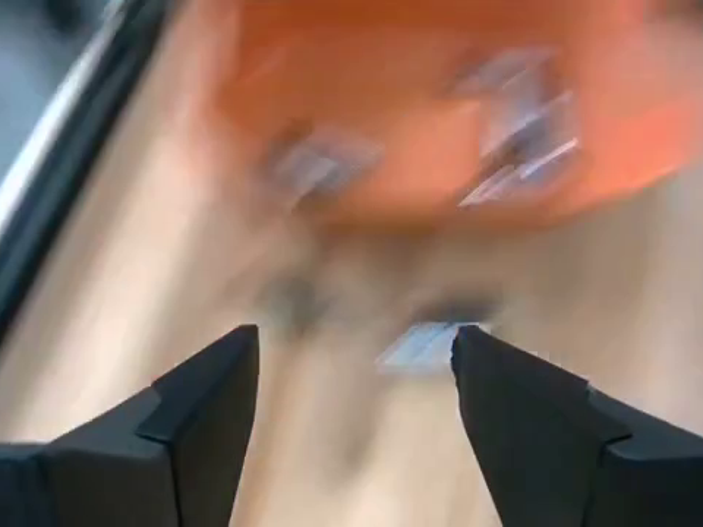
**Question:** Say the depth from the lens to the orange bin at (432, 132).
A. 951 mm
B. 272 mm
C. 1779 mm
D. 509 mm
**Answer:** B

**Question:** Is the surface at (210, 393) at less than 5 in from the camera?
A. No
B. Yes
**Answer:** B

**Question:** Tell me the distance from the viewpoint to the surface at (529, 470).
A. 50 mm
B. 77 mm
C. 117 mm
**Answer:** B

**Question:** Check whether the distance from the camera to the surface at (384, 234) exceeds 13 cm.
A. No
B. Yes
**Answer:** B

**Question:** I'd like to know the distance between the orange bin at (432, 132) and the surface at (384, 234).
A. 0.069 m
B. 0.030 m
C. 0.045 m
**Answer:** A

